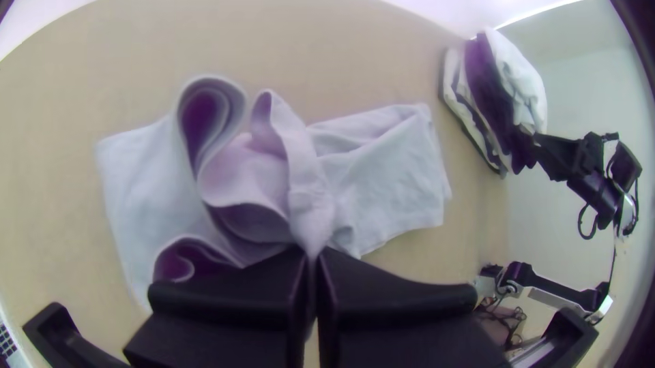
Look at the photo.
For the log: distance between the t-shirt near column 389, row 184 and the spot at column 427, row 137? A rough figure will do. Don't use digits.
Nine centimetres
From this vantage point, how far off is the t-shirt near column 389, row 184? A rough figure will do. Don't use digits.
Twenty-eight centimetres
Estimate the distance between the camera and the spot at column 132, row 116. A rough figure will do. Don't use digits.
Eighteen centimetres
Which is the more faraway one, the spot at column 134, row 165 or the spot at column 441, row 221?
The spot at column 441, row 221
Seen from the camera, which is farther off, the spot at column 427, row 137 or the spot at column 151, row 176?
The spot at column 427, row 137
